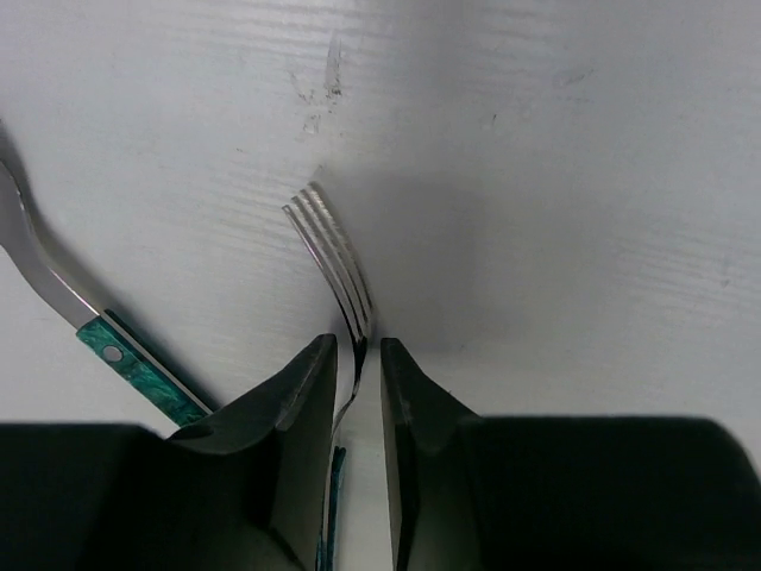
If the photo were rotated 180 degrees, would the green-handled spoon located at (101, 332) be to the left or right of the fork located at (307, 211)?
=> right
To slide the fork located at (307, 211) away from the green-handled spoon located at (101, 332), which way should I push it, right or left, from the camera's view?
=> right
